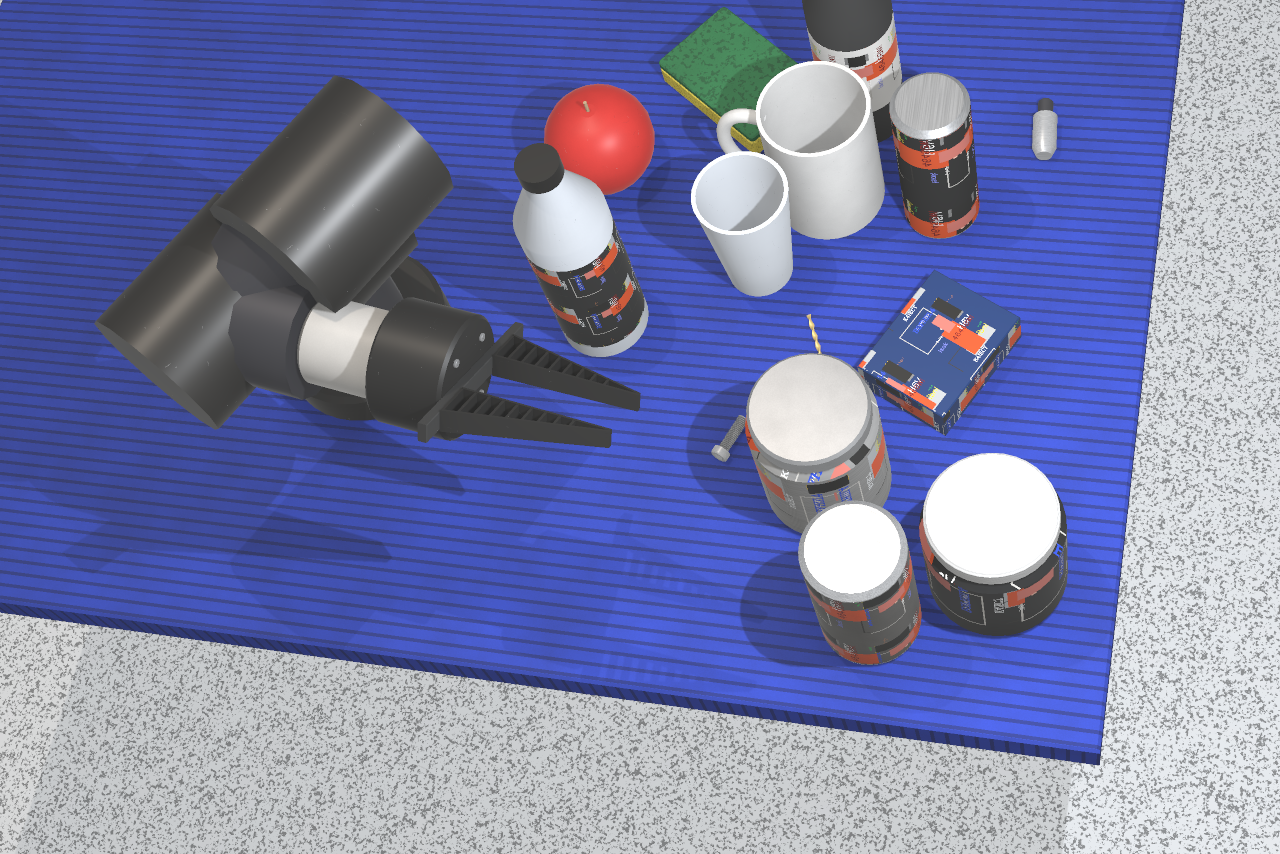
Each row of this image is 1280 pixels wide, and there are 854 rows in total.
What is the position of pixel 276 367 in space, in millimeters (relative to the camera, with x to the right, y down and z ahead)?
(-213, -35, 1161)

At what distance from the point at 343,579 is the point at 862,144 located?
469mm

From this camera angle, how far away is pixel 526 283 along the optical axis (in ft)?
4.81

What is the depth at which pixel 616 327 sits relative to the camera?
139.5 centimetres

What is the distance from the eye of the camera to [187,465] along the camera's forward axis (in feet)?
4.78

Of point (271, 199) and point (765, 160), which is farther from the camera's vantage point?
point (765, 160)

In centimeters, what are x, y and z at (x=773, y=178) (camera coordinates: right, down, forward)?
(9.2, -17.0, 136.1)

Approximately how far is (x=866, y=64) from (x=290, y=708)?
3.642ft

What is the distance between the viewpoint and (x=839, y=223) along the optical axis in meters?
1.41

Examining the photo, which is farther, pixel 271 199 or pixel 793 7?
pixel 793 7

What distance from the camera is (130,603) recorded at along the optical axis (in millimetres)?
1415

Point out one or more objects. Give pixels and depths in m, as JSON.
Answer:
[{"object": "plug", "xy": [1044, 130], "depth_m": 1.415}, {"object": "cup", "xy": [742, 206], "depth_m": 1.403}]

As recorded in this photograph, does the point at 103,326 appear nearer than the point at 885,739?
Yes

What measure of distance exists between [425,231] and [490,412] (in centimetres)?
40.1

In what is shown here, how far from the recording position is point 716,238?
134.6 cm

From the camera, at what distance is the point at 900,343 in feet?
4.43

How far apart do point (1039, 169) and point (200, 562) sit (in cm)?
66.3

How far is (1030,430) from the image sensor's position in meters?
1.33
